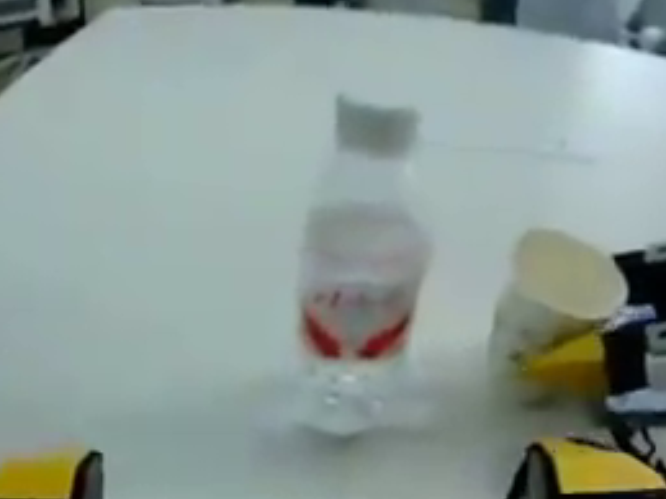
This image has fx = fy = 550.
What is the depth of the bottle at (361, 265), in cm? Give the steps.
True size ≈ 5.0 cm
Endpoints: (301, 262), (425, 270)
Size in the image = √((425 − 301)² + (270 − 262)²) = 124 px
Distance = focal length × true size ÷ size in the image = 550 × 5.0 ÷ 124 = 22.2 cm
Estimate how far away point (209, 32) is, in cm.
87.5
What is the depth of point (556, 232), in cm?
29.6
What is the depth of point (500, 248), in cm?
41.5
